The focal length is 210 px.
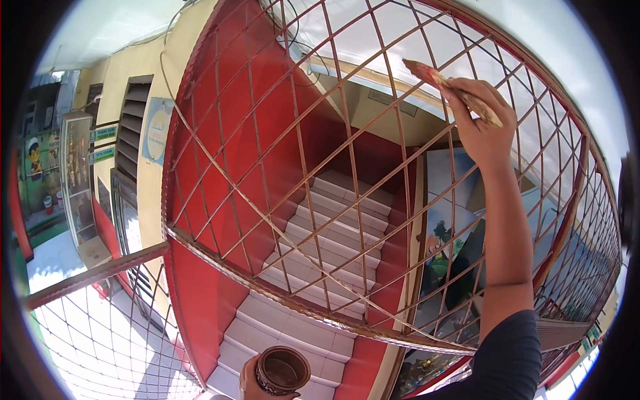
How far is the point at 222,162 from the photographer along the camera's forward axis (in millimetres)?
500

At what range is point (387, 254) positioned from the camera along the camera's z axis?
283.7cm

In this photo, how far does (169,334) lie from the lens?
3.390 ft

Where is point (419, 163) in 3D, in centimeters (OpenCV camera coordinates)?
(134.7, -55.0, 253.9)

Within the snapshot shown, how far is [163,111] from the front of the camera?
533 mm

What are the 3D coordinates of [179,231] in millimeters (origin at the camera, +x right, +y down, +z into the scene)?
(-503, 98, 599)

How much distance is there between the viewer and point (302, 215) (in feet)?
10.142

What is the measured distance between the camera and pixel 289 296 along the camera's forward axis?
55.5 cm

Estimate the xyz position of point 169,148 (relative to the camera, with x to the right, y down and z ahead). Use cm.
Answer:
(-49.0, -17.8, 51.4)

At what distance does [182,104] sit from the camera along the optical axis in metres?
0.479

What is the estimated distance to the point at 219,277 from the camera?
47.80 inches

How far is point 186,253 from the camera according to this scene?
94.1 cm
